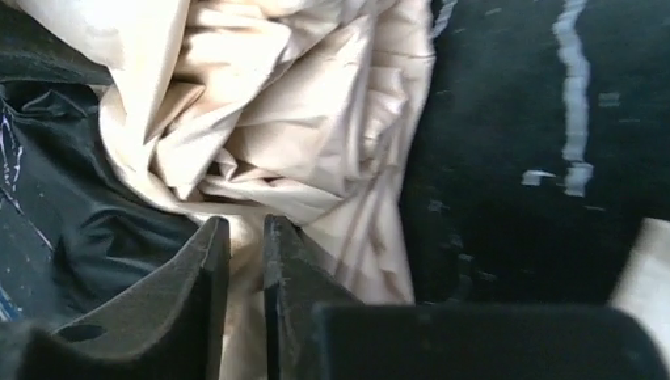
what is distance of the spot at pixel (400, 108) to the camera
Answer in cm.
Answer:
12.6 centimetres
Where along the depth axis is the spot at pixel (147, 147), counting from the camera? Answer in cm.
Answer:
11.7 centimetres
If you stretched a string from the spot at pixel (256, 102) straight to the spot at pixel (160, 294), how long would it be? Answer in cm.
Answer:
4.4 centimetres
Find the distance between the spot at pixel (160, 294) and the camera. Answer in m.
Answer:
0.090 metres
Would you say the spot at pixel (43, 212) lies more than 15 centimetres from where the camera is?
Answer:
yes
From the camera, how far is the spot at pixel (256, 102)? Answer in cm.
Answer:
11.4 centimetres
